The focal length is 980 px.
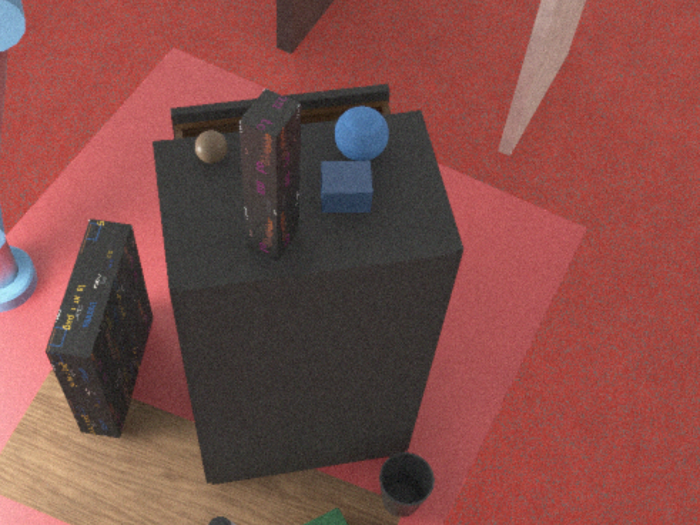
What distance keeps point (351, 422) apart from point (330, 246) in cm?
39.4

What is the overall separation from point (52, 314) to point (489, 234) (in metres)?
0.730

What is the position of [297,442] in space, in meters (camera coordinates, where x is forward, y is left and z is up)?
(1.323, 0.072, -0.244)

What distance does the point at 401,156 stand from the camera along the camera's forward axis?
1.048 m

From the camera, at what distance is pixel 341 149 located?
1.016m

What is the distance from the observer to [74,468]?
1.396 metres

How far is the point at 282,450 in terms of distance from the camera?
4.379 ft

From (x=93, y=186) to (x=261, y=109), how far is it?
92.3 centimetres

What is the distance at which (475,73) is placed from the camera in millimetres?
2809

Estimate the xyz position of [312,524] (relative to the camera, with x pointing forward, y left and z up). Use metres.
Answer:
(1.341, 0.051, -0.359)

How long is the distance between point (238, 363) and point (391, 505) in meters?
0.377

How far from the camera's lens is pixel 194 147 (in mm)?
1039

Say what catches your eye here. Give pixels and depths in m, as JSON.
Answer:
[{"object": "box", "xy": [101, 328], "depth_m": 1.240}]

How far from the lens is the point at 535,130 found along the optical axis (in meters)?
2.705

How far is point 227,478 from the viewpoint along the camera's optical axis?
1385 mm
